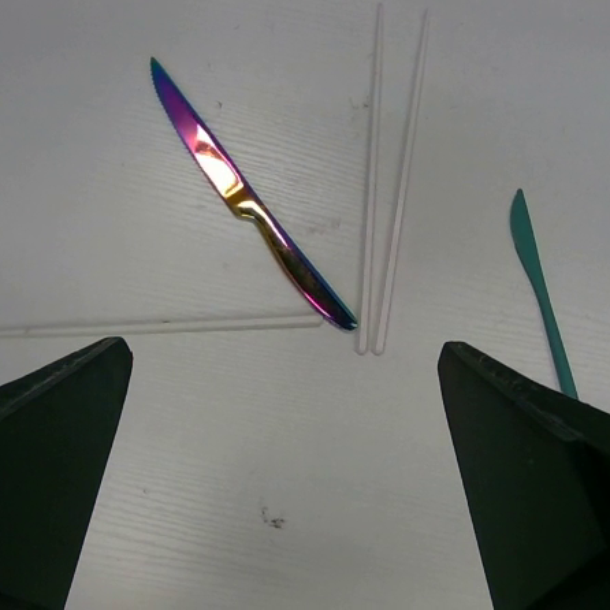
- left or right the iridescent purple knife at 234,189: Left
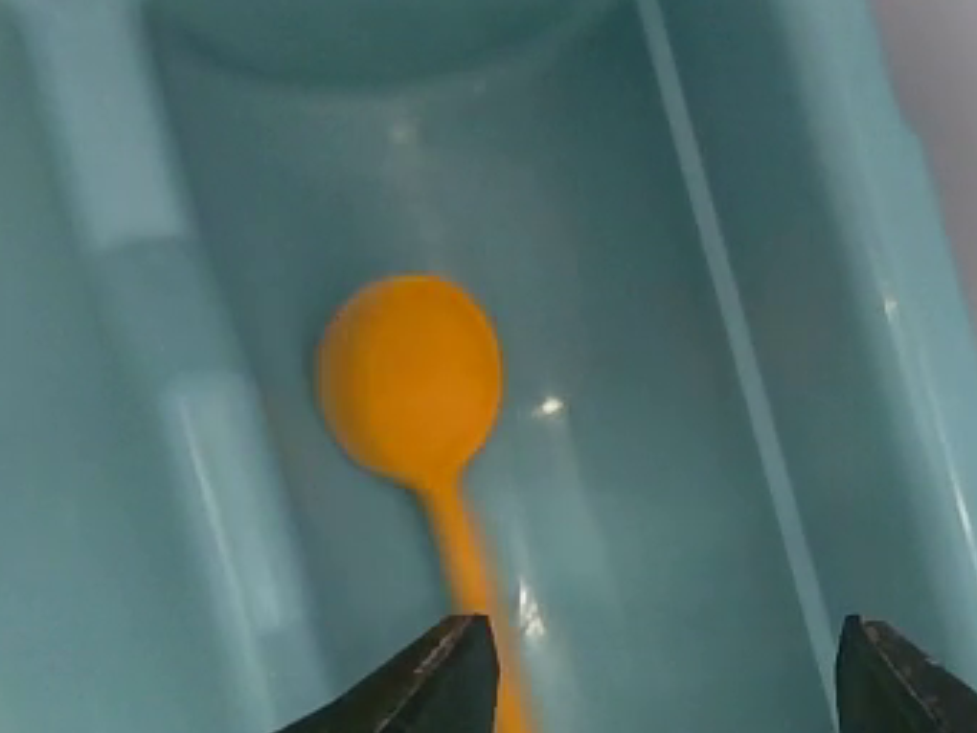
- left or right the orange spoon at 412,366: Left
